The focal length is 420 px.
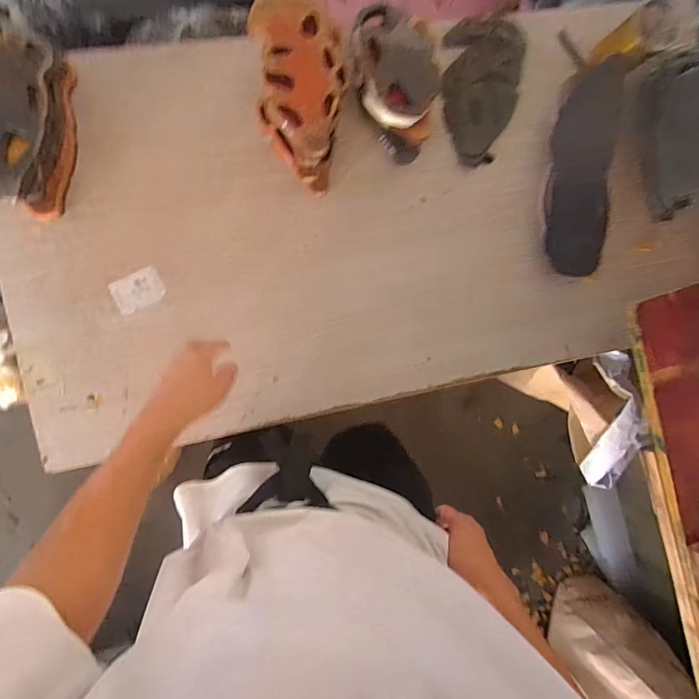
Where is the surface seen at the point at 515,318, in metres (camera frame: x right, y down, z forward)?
(0.272, -0.051, 0.719)

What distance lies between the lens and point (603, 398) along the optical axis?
1.18 m

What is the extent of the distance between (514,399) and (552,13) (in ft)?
3.87

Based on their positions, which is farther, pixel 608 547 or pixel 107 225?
pixel 608 547

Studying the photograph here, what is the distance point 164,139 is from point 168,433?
0.46 m

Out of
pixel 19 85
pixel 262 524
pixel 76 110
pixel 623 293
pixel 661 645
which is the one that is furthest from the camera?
pixel 661 645

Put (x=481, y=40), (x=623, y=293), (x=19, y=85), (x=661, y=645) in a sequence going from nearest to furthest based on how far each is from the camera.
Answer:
(x=19, y=85) < (x=481, y=40) < (x=623, y=293) < (x=661, y=645)

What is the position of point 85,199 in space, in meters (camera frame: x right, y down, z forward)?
(-0.380, -0.216, 0.590)

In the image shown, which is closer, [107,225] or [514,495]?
[107,225]

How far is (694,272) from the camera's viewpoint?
0.77 m

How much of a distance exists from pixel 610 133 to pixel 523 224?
0.20 m

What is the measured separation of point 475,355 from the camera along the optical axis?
71.6cm

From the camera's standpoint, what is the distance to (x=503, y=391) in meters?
1.60

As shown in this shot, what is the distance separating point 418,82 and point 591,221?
0.38 metres

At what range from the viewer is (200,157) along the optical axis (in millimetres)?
638

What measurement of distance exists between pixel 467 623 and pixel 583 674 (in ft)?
5.08

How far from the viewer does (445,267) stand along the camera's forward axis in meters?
0.72

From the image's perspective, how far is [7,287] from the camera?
566 millimetres

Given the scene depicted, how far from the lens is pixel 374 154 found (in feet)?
2.22

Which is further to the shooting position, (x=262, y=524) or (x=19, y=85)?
(x=19, y=85)

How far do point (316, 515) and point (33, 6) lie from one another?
54.20 inches

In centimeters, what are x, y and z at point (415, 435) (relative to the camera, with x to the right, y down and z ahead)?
(26.7, 35.4, 176.8)

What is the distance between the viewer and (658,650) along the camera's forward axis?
135.7 cm
